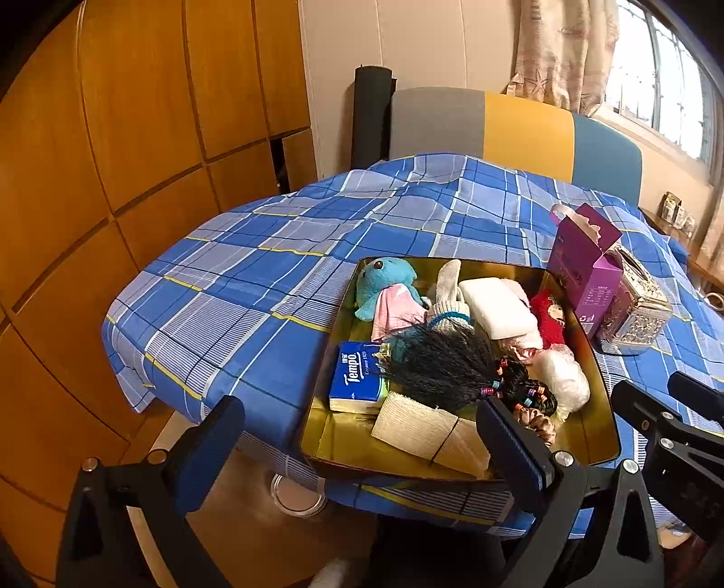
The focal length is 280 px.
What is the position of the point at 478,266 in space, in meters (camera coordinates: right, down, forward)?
(0.164, -0.068, 0.355)

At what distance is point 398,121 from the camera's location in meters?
0.928

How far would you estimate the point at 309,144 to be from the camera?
1.276 m

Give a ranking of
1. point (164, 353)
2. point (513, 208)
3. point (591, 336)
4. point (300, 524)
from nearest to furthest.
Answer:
1. point (591, 336)
2. point (164, 353)
3. point (300, 524)
4. point (513, 208)

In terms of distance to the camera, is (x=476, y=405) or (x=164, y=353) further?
(x=164, y=353)

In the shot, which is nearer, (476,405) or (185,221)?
(476,405)

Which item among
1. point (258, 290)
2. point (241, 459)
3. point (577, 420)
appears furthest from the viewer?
point (241, 459)

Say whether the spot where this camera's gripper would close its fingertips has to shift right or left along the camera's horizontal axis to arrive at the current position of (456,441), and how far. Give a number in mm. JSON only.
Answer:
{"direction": "right", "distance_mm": 81}

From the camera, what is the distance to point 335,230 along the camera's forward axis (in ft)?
1.829

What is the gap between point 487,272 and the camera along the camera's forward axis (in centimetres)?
35.6

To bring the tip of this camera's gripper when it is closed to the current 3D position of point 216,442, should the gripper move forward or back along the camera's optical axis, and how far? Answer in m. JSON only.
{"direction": "back", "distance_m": 0.051}

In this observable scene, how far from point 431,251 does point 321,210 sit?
329 millimetres

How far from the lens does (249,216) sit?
69.2 cm

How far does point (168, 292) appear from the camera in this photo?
1.510 feet

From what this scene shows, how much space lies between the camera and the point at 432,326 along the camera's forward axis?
11.11 inches

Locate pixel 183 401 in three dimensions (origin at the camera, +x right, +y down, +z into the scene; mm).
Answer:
(-245, 119, 317)

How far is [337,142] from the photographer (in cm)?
128.9

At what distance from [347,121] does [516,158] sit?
86.5 cm

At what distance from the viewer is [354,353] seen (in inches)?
11.10

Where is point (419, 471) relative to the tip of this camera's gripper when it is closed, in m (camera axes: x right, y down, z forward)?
(0.051, 0.098, 0.078)

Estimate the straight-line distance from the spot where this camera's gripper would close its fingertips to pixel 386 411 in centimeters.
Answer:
10.4

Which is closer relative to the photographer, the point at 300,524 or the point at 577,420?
the point at 577,420

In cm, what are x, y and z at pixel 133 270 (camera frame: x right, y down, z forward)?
(-63.7, -13.0, 58.4)

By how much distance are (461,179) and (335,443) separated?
28.68 inches

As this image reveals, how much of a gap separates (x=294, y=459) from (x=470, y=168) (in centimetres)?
83.5

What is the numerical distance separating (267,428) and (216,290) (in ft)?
0.958

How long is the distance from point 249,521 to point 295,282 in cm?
63.3
